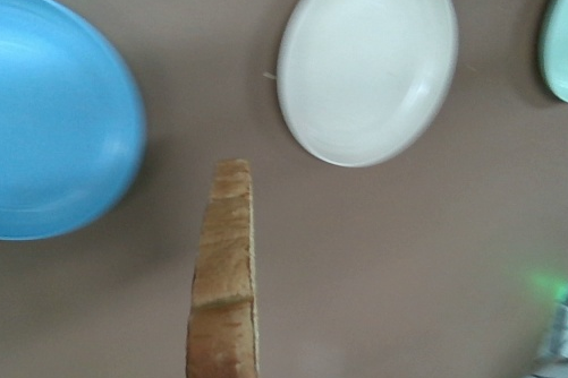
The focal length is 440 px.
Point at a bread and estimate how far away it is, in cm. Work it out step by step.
Position in the image: (222, 350)
Edge pixels: (187, 337), (256, 334)
Apparent span = √((256 − 187)² + (337 − 334)²) = 69 px
Real span ≈ 1.8 cm
Depth = focal length × real span / apparent span = 440 × 1.8 / 69 = 11.5 cm
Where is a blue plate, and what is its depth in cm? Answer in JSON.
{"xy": [18, 120], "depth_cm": 35.5}
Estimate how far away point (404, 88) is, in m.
0.47
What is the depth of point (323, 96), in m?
0.45
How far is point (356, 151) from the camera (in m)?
0.49
